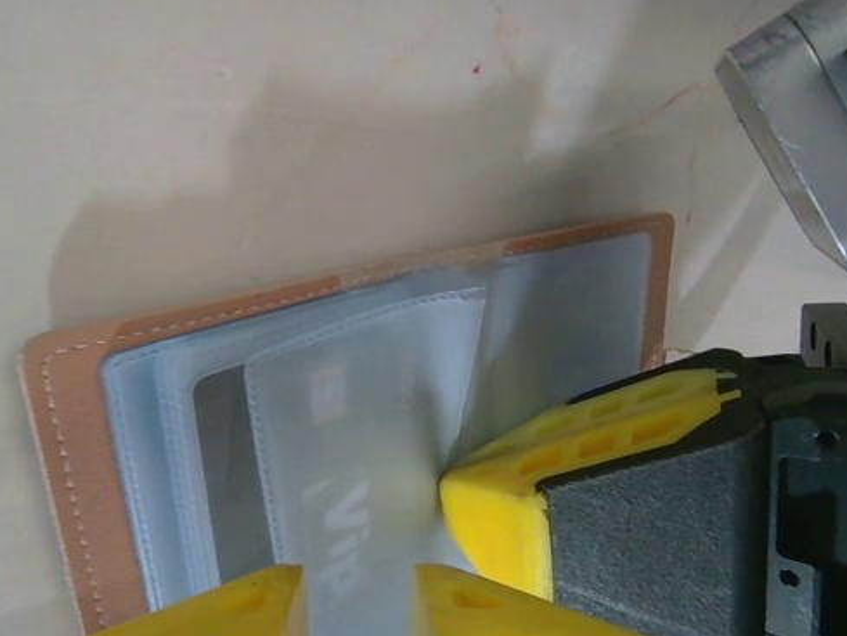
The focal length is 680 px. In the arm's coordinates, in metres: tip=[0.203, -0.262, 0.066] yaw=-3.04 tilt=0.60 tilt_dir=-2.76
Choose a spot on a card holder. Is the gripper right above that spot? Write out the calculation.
Card holder: pixel (70, 468)
Where the gripper would land: (238, 484)
Gap right in the picture ≈ -0.027 m
Gap up in the picture ≈ 0.008 m
Picture right, in the arm's axes = (cos(yaw), sin(yaw)) = (cos(-3.04), sin(-3.04)) = (-0.995, -0.101)
Picture up, in the arm's axes = (-sin(yaw), cos(yaw)) = (0.101, -0.995)
Move = gap right × picture right + gap up × picture up = -0.027 × (-0.995, -0.101) + 0.008 × (0.101, -0.995) = (0.028, -0.005) m
New position = tip + move = (0.203, -0.262) + (0.028, -0.005) = (0.231, -0.267) m
Distance to move = √(0.028² + (-0.005)²) = 0.028 m
Lined up (within 0.02 m)? 0.028 ≥ 0.02, so no
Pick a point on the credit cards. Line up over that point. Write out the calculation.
Credit cards: pixel (343, 482)
Where the gripper would land: (238, 484)
Gap right in the picture ≈ 0.022 m
Gap up in the picture ≈ -0.007 m
Picture right, in the arm's axes = (cos(yaw), sin(yaw)) = (cos(-3.04), sin(-3.04)) = (-0.995, -0.101)
Picture up, in the arm's axes = (-sin(yaw), cos(yaw)) = (0.101, -0.995)
Move = gap right × picture right + gap up × picture up = 0.022 × (-0.995, -0.101) + (-0.007) × (0.101, -0.995) = (-0.023, 0.005) m
New position = tip + move = (0.203, -0.262) + (-0.023, 0.005) = (0.180, -0.257) m
Distance to move = √((-0.023)² + 0.005²) = 0.024 m
Lined up to begin with (within 0.02 m)? 0.024 ≥ 0.02, so no
